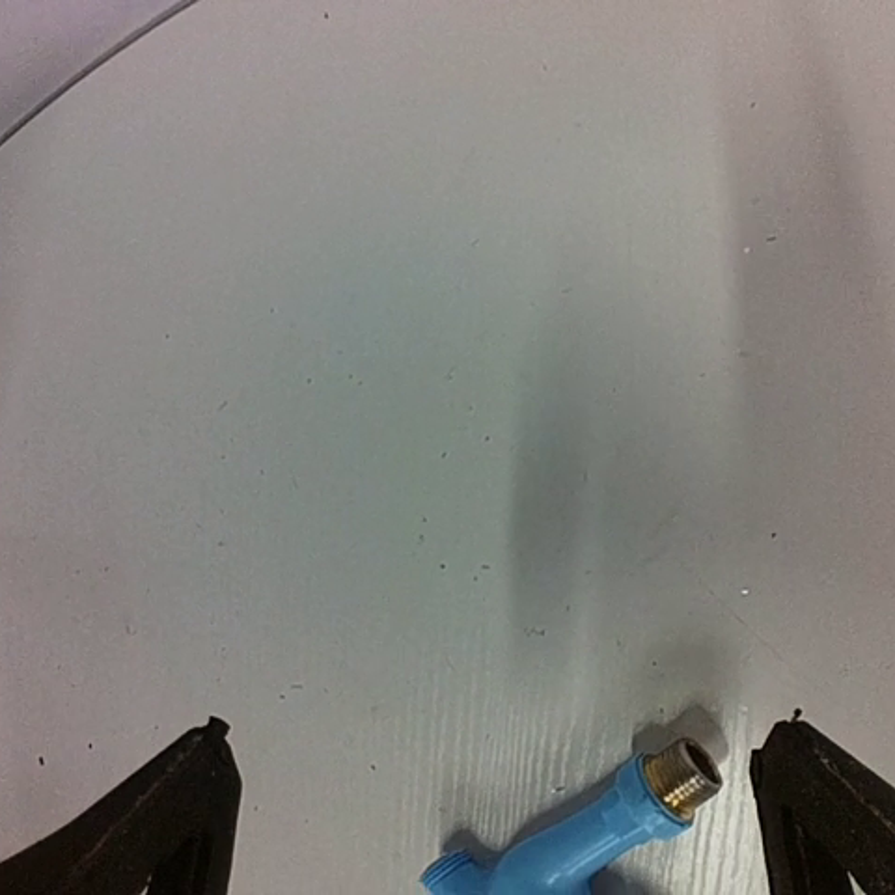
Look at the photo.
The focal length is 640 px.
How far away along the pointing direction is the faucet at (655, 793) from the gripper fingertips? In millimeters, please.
about 39 millimeters
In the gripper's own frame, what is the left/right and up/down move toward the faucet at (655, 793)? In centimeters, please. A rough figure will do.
right by 4 centimeters, then down by 7 centimeters
